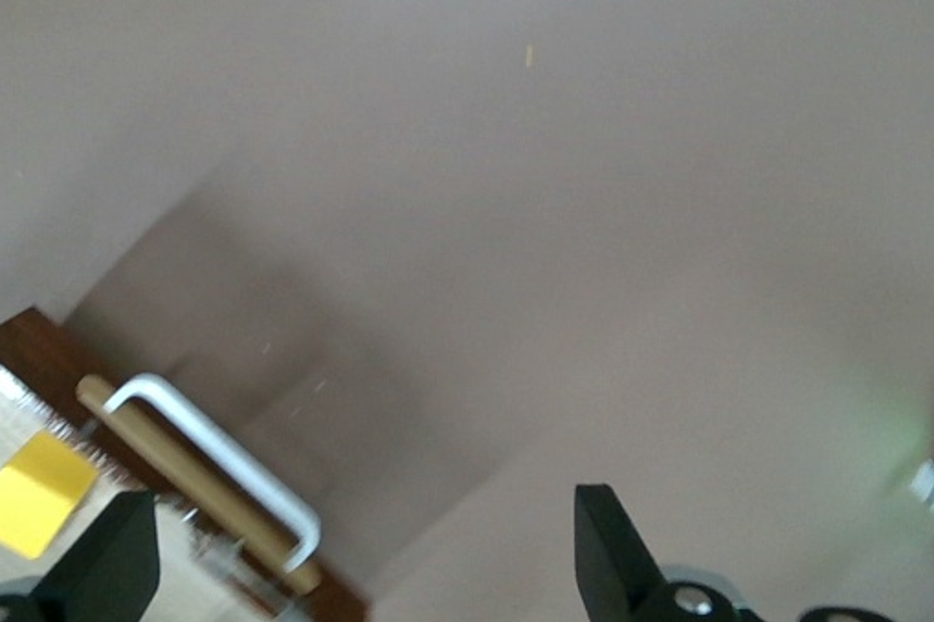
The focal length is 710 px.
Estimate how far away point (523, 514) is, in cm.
62.5
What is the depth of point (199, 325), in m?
0.592
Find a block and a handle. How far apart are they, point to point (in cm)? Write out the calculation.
Block: pixel (32, 494), depth ≈ 44.3 cm
Handle: pixel (230, 454), depth ≈ 46.7 cm
Gap in the image plane ≈ 12.1 cm
Depth gap = 46.7 - 44.3 = 2.4 cm
Distance = √(gap in the image plane² + depth gap²) = √(12.1² + 2.4²) = 12.3 cm
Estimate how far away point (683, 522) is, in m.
0.625
